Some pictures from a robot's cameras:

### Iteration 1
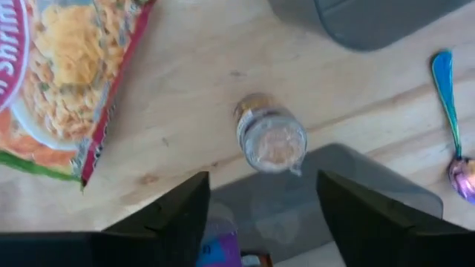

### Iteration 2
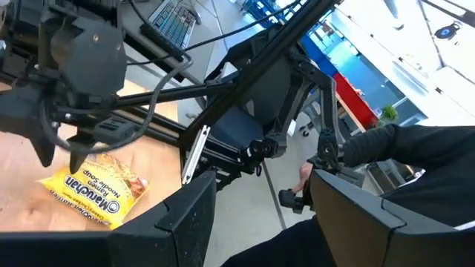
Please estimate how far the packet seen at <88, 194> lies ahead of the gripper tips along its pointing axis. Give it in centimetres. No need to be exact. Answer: The packet seen at <88, 194> is 22 centimetres ahead.
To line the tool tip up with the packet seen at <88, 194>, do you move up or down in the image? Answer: Down, in the image.
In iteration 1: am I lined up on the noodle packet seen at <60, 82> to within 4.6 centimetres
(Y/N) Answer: N
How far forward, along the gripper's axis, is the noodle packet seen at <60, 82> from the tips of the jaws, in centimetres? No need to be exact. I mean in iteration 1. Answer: Around 2 centimetres forward.
